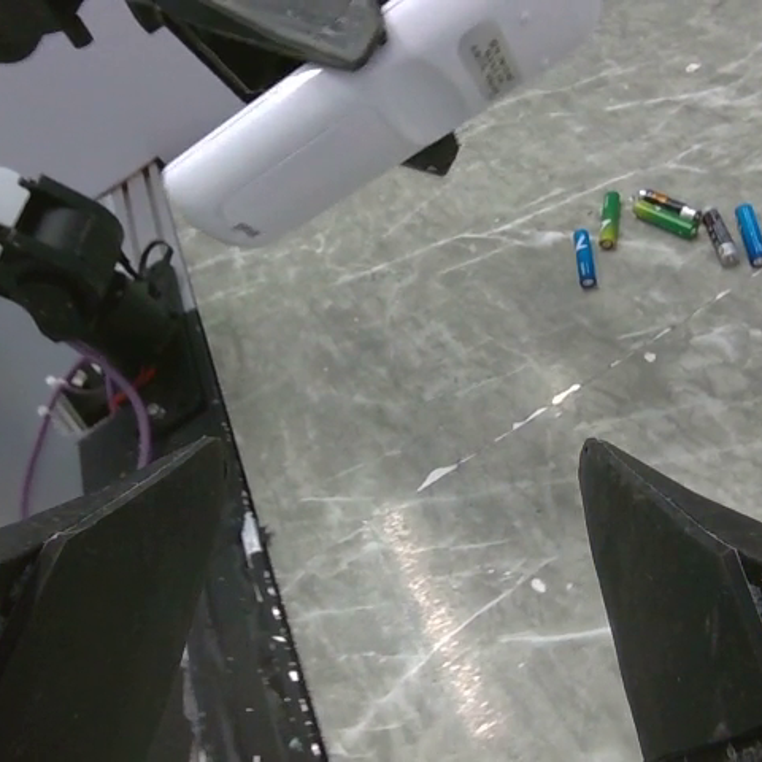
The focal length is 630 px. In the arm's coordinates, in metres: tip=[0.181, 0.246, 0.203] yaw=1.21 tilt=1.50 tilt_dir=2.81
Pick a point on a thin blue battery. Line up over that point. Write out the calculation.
Thin blue battery: at (754, 245)
Going straight down, the gripper lands at: (572, 634)
Error right in the picture ≈ 0.135 m
Error up in the picture ≈ 0.198 m
Picture right, in the arm's axes = (cos(yaw), sin(yaw)) = (cos(1.21), sin(1.21)) = (0.353, 0.936)
Picture up, in the arm's axes = (-sin(yaw), cos(yaw)) = (-0.936, 0.353)
Move = error right · picture right + error up · picture up = 0.135 · (0.353, 0.936) + 0.198 · (-0.936, 0.353) = (-0.138, 0.196) m
Goal = tip + move = (0.181, 0.246) + (-0.138, 0.196) = (0.043, 0.442) m
Length of the move = √((-0.138)² + 0.196²) = 0.240 m
Already lined up (within 0.02 m)? 0.240 ≥ 0.02, so no
